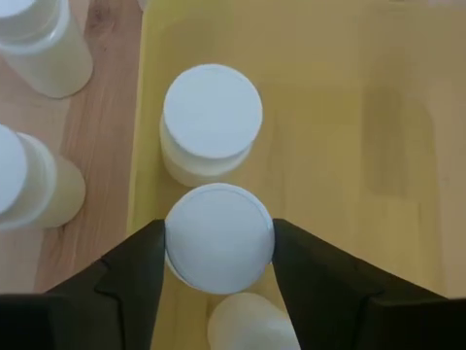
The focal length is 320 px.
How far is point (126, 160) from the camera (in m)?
0.180
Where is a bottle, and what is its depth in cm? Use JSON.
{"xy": [28, 28], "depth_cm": 12.4}
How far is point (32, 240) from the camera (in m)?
0.170
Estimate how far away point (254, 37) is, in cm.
19.7
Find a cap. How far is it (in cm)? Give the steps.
Position in the image: (218, 220)
Edges: (218, 183), (222, 294)
Span in the image = √((222 − 218)² + (294 − 183)²) = 111 px
Actual span ≈ 3.5 cm
Distance from the camera = focal length × actual span / span in the image = 320 × 3.5 / 111 = 10.1 cm
